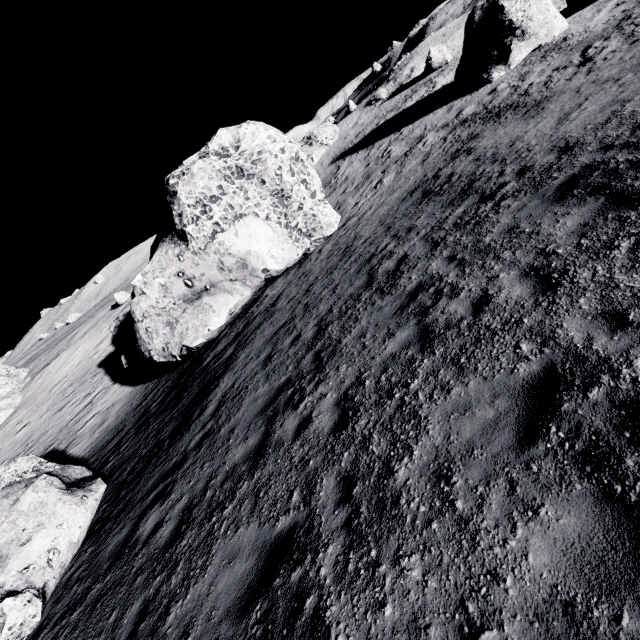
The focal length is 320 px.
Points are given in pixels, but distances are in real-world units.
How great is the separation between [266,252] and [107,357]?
3151cm

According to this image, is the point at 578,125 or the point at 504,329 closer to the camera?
the point at 504,329

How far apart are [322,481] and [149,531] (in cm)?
488

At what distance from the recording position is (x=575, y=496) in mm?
2912

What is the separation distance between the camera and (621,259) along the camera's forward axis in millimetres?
4652

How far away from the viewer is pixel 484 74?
21.2 m

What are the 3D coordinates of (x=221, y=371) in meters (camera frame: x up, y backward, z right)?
(-2.06, -12.81, -3.94)

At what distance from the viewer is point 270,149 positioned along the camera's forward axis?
49.0ft

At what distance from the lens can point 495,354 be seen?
474cm

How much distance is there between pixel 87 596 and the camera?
670 centimetres

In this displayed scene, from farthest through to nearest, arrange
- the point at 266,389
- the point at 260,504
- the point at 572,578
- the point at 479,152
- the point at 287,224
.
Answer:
the point at 287,224 > the point at 479,152 > the point at 266,389 > the point at 260,504 > the point at 572,578

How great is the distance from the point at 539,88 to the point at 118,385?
35.7 metres

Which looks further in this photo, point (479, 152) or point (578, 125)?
point (479, 152)

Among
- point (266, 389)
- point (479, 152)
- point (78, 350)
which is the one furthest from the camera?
point (78, 350)

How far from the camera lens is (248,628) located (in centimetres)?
388

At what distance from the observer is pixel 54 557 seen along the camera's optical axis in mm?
7879

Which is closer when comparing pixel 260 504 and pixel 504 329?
pixel 504 329

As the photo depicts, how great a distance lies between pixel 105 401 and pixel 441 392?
30.9m

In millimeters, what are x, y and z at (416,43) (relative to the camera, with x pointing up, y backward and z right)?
(60376, -69875, 21072)

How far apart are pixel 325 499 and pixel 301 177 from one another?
14977 millimetres

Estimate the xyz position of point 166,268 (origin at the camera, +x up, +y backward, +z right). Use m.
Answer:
(2.67, -16.58, -7.95)

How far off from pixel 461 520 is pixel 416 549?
1.87 feet

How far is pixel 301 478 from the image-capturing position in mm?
5301
